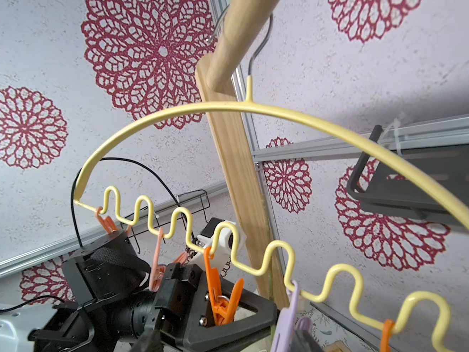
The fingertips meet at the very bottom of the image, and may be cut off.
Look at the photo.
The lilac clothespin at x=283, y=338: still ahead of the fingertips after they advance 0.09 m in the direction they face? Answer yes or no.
no
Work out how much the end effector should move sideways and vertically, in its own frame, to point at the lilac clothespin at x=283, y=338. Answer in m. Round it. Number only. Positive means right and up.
(0.04, -0.05)
